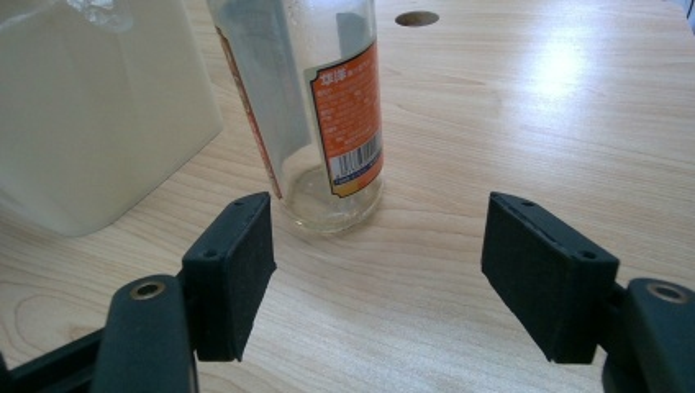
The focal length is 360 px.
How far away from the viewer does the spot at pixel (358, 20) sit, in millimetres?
That's 125 mm.
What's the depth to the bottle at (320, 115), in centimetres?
The depth is 13.9 cm.
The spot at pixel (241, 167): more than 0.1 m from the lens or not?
yes
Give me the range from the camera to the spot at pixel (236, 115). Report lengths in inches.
Roughly 11.7 in from the viewpoint.
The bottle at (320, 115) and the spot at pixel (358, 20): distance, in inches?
approx 1.4 in
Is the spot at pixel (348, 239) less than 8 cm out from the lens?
no
